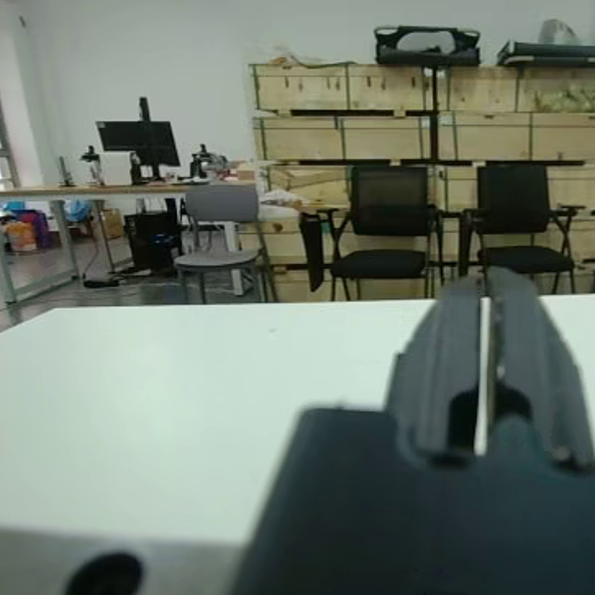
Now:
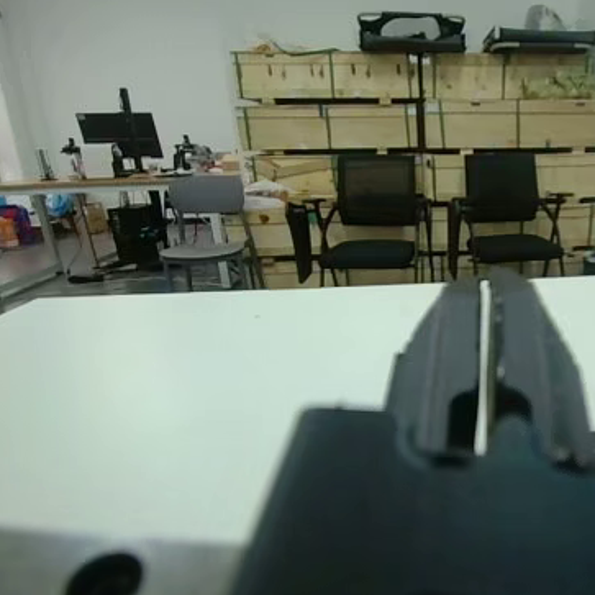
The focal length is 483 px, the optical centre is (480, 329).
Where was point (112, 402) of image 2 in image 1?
[126, 417]
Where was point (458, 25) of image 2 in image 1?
[472, 39]
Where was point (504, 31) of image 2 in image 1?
[518, 46]
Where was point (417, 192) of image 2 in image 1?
[429, 203]
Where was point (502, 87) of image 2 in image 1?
[515, 100]
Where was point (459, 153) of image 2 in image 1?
[472, 165]
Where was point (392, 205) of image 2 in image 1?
[404, 216]
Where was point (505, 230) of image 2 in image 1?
[516, 241]
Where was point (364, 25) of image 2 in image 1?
[381, 39]
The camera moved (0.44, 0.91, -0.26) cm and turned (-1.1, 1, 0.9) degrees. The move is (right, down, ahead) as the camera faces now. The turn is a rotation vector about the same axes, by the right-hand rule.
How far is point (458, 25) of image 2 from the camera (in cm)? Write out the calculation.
Match in image 1: (472, 39)
Lens distortion: small
Corrected for the turn = (472, 39) rotated by (1.1, -1, -0.9) degrees = (459, 26)
Disparity in x = 459 − 458 = 1 px, too small to triangulate
Depth ≈ 259.4 cm
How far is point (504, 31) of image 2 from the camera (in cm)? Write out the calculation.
Match in image 1: (518, 46)
Lens distortion: small
Corrected for the turn = (518, 46) rotated by (1.1, -1, -0.9) degrees = (505, 33)
Disparity in y = 33 − 31 = 2 px, too small to triangulate
Depth ≈ 258.2 cm
